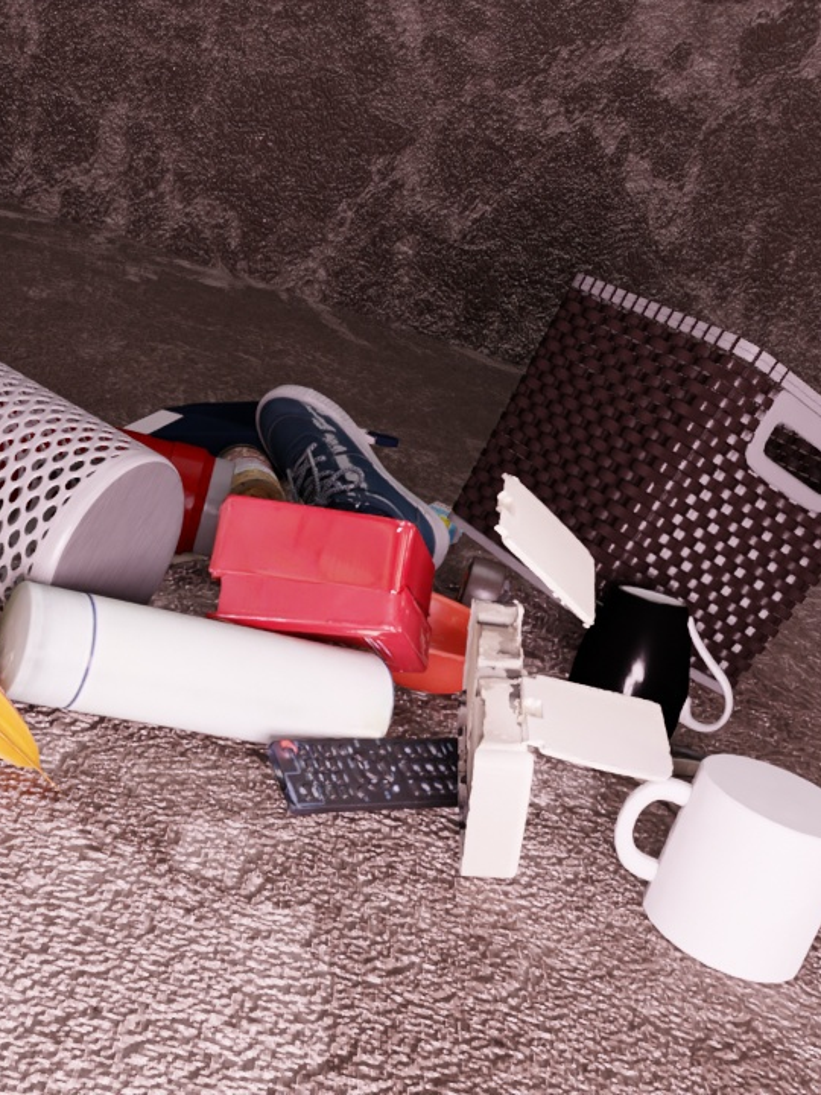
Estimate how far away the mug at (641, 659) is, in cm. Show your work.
Endpoints: (588, 626), (733, 709)
Physical size ≈ 12.3 cm
Size in pixels = √((733 - 588)² + (709 - 626)²) = 167 px
Focal length ≈ 1400 px
Depth = focal length × physical size / size in pixels = 1400 × 12.3 / 167 = 103.1 cm
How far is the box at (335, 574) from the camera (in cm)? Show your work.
Endpoints: (210, 558), (431, 604)
Physical size ≈ 14.4 cm
Size in pixels = √((431 - 210)² + (604 - 558)²) = 226 px
Depth = focal length × physical size / size in pixels = 1400 × 14.4 / 226 = 89.2 cm
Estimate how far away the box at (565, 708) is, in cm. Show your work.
Endpoints: (507, 474), (515, 874)
Physical size ≈ 21.7 cm
Size in pixels = √((515 - 507)² + (874 - 474)²) = 400 px
Depth = focal length × physical size / size in pixels = 1400 × 21.7 / 400 = 76.0 cm
